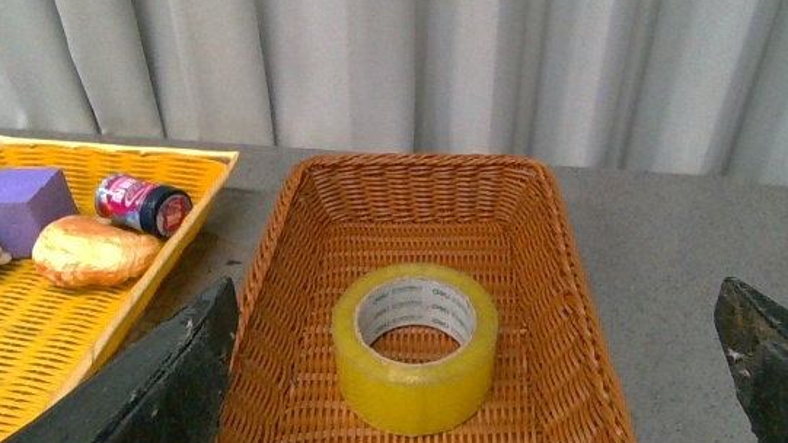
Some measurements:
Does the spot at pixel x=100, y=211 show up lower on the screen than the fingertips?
No
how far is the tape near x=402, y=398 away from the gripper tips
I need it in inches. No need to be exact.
About 11 inches
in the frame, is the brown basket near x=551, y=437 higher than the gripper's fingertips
No
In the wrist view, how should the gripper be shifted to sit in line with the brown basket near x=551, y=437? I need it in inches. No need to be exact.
Right by 3 inches; down by 10 inches
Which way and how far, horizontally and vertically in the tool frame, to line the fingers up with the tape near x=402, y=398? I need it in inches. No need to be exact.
Left by 1 inch; down by 9 inches
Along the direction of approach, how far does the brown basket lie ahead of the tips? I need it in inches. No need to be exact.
About 6 inches
